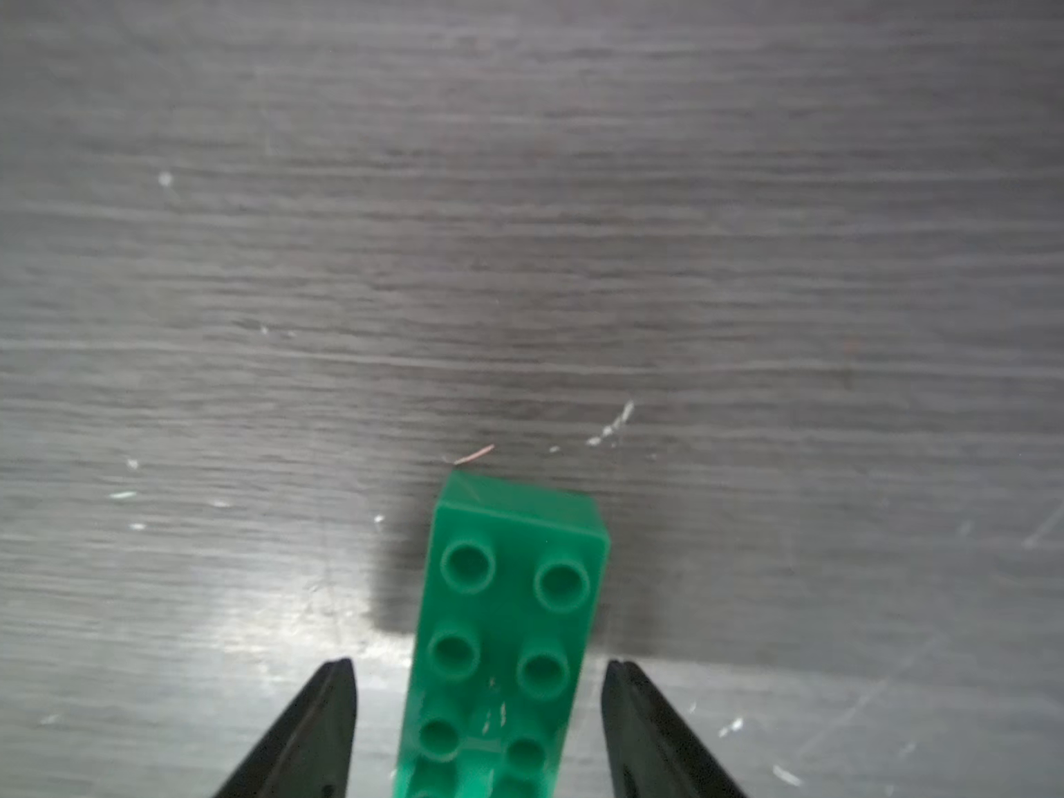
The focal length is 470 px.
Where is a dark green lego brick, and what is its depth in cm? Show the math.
Location: (519, 540)
Opposite edges: (416, 645), (578, 676)
Apparent span = sqrt((578 - 416)^2 + (676 - 645)^2) = 165 px
Real span: about 3.0 cm
Depth = focal length * real span / apparent span = 470 * 3.0 / 165 = 8.5 cm
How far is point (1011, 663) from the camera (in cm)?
10.0
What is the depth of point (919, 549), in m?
0.10
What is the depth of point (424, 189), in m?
0.09
